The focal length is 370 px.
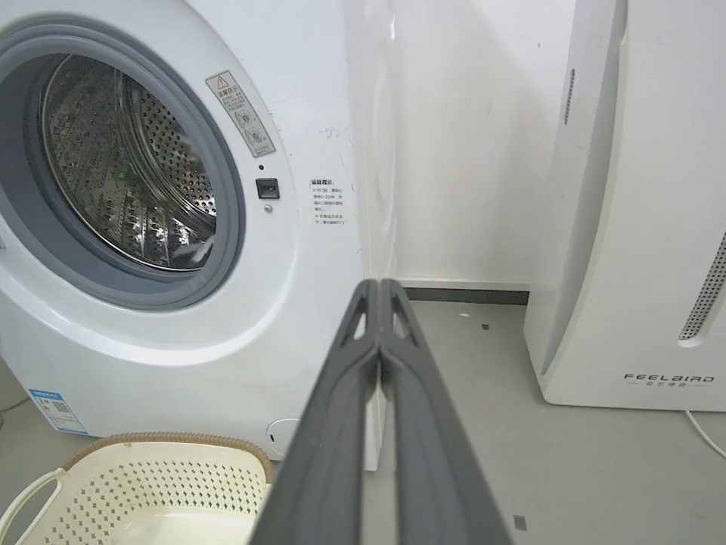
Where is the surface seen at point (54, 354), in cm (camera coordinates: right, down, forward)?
(-47.0, 12.5, 56.6)

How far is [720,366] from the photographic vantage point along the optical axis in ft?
1.85

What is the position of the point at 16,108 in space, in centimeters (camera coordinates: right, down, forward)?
(-42.0, -19.8, 44.0)

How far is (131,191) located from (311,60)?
0.45 meters

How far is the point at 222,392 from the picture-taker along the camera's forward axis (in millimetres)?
539

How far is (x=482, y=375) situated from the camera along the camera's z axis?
78.2 cm

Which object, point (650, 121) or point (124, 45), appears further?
point (650, 121)

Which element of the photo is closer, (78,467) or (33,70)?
(33,70)

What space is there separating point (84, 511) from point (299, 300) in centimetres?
43.6

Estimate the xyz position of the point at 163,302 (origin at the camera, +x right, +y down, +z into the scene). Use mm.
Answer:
(-263, 39, 496)

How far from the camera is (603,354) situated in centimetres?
59.3

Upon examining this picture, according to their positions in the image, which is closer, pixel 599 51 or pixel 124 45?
pixel 124 45

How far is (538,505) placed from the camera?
0.55m

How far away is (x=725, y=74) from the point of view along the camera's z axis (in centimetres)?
37.1

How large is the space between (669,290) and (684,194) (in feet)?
0.47

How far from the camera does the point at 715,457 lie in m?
0.57

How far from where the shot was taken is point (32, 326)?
542mm

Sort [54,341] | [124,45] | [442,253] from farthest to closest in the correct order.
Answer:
[442,253] > [54,341] > [124,45]

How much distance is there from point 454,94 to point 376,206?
43.7 centimetres

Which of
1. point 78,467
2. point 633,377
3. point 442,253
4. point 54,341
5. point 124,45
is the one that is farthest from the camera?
point 442,253

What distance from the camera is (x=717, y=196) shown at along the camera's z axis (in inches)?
17.00

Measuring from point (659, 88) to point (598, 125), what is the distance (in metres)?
0.07

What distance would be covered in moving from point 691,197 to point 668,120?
0.10m
